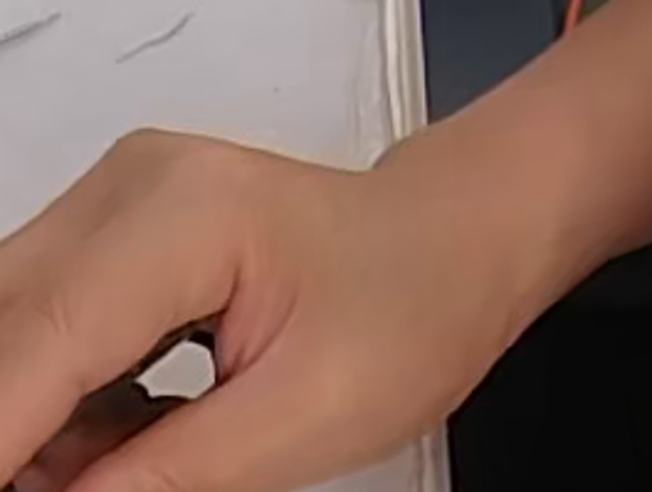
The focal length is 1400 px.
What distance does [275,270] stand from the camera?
0.240m

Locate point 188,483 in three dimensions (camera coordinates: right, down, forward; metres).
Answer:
(-0.024, 0.041, 0.243)

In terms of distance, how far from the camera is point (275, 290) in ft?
0.797

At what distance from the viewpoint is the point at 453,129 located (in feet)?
1.039

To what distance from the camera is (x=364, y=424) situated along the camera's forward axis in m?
0.251

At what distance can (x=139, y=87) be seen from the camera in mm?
382

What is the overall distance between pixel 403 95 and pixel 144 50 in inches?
2.85

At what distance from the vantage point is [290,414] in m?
0.245

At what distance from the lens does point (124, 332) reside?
22.6 centimetres

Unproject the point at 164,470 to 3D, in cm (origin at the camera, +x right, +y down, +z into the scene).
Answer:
(-2.8, 3.8, 24.1)

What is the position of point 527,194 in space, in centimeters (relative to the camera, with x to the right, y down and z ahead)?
(4.2, -1.1, 29.0)

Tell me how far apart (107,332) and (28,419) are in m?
0.018

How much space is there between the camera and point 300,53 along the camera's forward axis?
0.381 m

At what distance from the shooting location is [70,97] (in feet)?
1.246

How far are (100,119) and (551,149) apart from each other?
0.136 meters

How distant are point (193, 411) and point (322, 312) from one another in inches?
1.12

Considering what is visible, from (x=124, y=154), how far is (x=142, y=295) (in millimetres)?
36

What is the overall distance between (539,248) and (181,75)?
0.440ft
